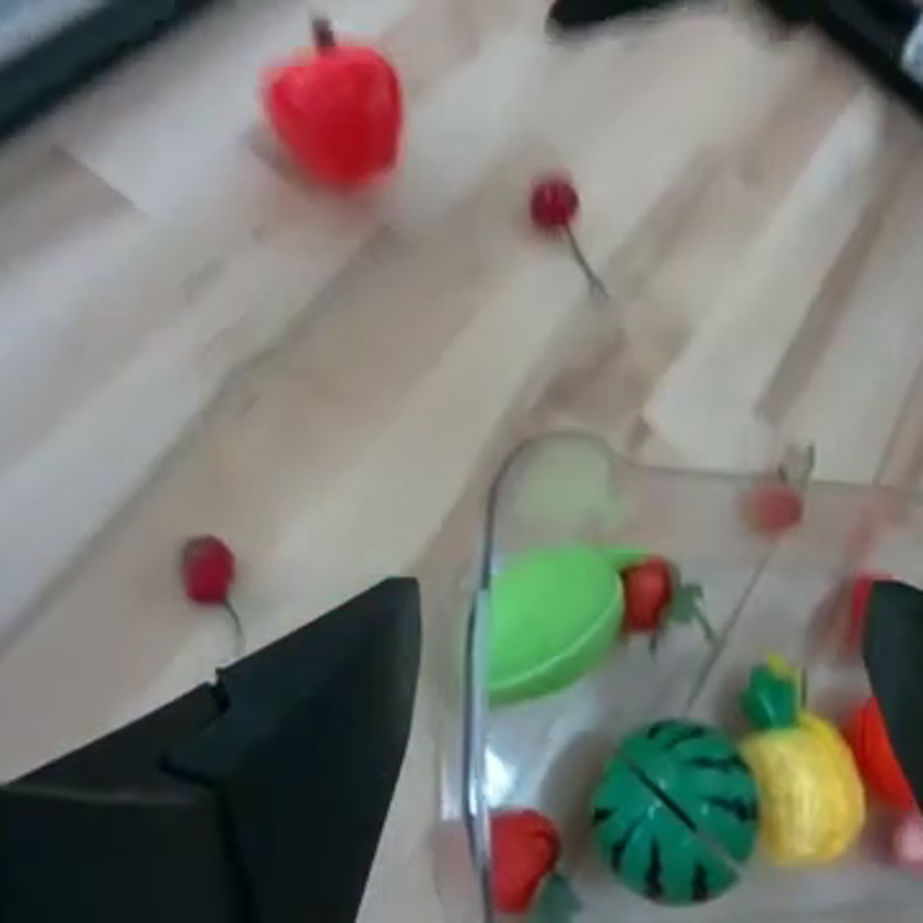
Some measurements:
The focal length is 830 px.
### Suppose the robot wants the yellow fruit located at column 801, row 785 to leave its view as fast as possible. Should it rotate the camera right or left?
Left.

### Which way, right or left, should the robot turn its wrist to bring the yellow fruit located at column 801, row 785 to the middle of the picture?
Right.

